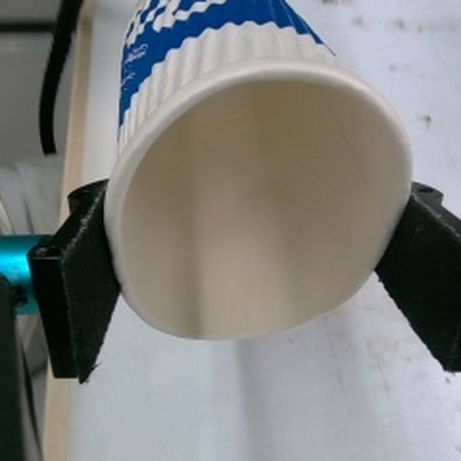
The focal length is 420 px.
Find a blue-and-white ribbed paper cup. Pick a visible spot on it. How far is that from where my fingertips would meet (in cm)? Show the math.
Where the fingertips would meet: at (249, 254), depth ≈ 11.2 cm
Blue-and-white ribbed paper cup: at (212, 256), depth ≈ 11.4 cm
Forward = object depth − fingertip depth = 11.4 − 11.2 = 0.2 cm
Right of the fingertips ≈ -1.0 cm
Down from the fingertips ≈ 0.1 cm
Distance = √(forward² + right² + down²) = √(0.2² + (-1.0)² + 0.1²) = 1.0 cm
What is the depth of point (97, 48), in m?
0.359
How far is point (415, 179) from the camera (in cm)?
28.6
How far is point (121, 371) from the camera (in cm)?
22.0
